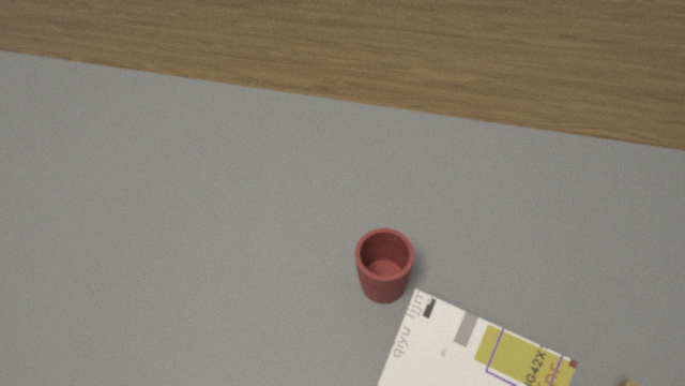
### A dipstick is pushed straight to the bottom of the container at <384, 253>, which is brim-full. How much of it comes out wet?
4 cm.

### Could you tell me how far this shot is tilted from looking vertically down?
36°.

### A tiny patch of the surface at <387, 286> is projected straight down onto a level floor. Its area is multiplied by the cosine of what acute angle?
88°.

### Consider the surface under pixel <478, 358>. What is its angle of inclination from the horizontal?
35°.

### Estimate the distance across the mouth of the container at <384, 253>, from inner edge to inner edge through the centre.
3 cm.

